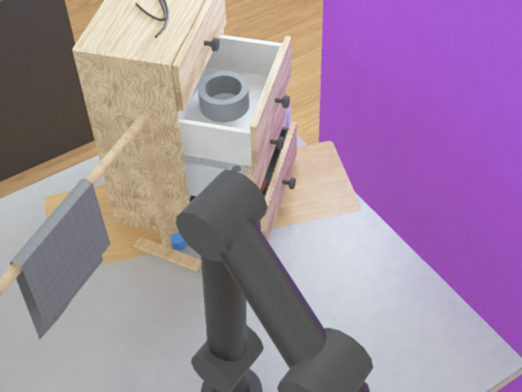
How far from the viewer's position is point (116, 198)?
1753mm

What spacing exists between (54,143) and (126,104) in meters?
1.581

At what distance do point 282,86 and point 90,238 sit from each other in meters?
0.533

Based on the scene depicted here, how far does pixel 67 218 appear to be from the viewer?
131.0 cm

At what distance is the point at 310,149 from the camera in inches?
77.14

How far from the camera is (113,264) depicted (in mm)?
1745

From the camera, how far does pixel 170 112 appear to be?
59.80 inches

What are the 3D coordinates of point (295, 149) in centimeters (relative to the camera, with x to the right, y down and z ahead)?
(8.0, -10.7, 190.7)

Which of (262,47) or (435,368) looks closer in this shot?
(435,368)

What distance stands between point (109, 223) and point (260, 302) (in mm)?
837

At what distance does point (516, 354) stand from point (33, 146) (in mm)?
1990

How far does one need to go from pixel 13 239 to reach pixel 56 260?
0.525 m

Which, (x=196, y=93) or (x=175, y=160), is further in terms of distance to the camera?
(x=196, y=93)

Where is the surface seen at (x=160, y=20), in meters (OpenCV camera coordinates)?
(-0.186, -0.323, 1.517)

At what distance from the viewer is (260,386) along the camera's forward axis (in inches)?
59.17

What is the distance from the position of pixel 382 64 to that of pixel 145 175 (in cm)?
67.0

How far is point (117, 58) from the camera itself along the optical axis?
1.453 m

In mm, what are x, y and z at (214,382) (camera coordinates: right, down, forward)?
(-80, 317, 1397)

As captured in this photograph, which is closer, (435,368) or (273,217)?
(435,368)

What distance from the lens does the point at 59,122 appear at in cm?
298.6

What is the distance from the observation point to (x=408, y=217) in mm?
2193
